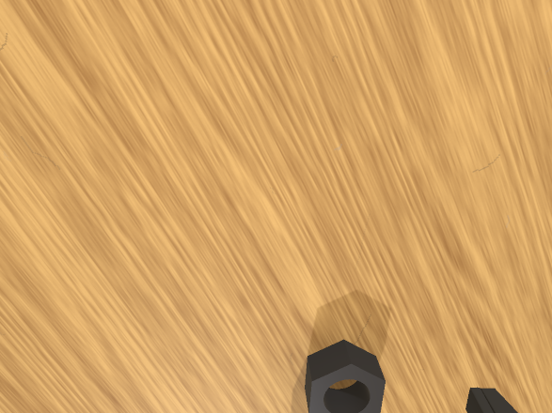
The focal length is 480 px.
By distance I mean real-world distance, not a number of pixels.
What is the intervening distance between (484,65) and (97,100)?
14.2 centimetres

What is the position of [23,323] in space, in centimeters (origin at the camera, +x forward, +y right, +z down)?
(20.4, -10.8, 5.0)

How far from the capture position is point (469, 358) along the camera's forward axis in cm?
22.5

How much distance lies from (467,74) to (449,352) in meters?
0.13

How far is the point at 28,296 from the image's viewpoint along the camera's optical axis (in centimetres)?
20.0

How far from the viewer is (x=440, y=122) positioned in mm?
183

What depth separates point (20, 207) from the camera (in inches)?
7.32

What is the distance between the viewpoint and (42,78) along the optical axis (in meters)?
0.17

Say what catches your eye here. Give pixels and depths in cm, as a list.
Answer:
- nut (349,398): 22.0 cm

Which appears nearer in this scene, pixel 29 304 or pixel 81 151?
pixel 81 151

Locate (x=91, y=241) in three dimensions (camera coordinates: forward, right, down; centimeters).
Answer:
(19.3, -7.4, 1.4)

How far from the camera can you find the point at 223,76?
0.17 m

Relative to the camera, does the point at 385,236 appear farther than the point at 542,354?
No

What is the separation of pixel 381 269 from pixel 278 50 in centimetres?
10.0

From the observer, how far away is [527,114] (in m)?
0.18

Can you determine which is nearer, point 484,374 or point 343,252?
point 343,252

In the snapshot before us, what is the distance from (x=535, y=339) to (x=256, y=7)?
0.19 m

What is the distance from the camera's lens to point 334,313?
0.694ft
